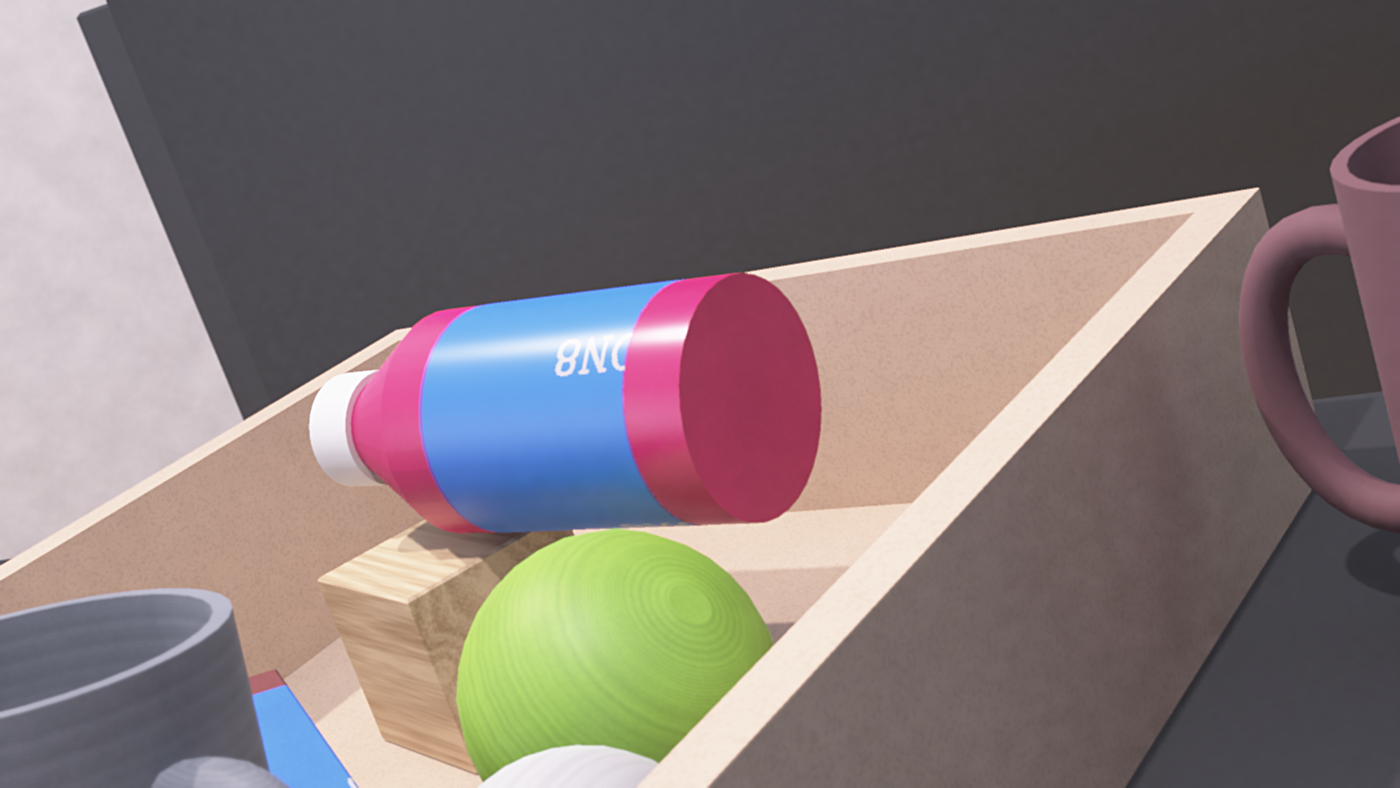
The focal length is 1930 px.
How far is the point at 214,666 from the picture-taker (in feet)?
0.94

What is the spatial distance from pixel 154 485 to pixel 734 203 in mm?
435

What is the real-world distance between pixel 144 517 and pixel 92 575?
0.078ft

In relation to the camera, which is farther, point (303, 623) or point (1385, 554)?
point (303, 623)

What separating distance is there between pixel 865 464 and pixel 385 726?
154 mm

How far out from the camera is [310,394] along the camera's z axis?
60.2cm

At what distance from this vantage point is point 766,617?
509 millimetres

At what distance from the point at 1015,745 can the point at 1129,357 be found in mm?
96

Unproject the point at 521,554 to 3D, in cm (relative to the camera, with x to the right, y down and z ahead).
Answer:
(-4.4, 4.0, 48.0)

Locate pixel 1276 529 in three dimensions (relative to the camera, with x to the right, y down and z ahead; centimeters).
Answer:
(13.7, 3.2, 46.0)

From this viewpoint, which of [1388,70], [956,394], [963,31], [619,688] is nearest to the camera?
[619,688]

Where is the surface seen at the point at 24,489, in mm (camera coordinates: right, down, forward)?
(-999, 141, 2858)

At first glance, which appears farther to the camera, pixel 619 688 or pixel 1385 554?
pixel 1385 554

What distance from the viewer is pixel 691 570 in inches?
15.68

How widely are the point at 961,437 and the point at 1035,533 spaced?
17.4 centimetres

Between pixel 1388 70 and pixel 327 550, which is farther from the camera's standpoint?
pixel 1388 70

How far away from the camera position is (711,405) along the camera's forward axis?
1.380 ft

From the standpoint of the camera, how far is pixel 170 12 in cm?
105.4

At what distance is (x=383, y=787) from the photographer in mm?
486

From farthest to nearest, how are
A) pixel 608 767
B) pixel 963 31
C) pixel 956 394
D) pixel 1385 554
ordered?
1. pixel 963 31
2. pixel 956 394
3. pixel 1385 554
4. pixel 608 767

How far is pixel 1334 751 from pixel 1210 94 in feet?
1.59

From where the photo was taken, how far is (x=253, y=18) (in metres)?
1.03

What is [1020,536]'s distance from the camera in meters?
0.36
